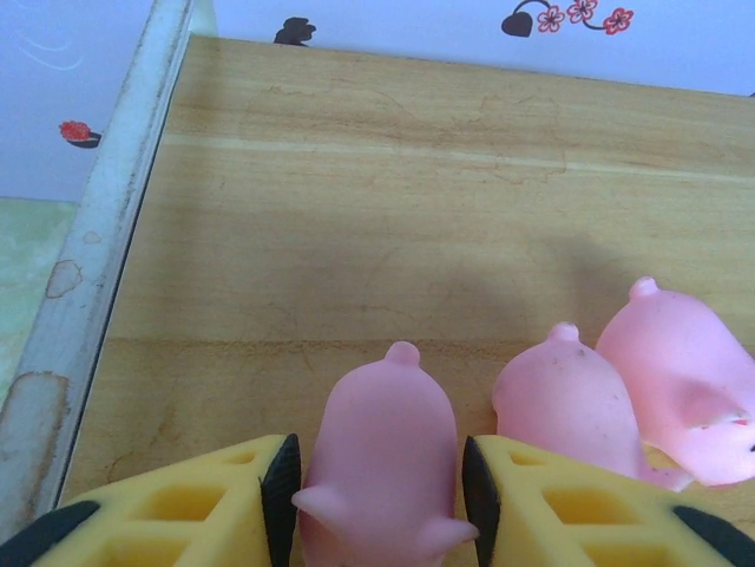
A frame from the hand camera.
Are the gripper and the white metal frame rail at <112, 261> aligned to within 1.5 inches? No
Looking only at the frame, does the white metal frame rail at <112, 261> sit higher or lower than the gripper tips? Higher
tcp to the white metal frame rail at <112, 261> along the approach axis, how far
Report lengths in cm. ~1.9 centimeters
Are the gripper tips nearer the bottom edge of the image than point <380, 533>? No
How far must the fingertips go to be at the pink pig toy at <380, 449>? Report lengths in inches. ~0.6 inches
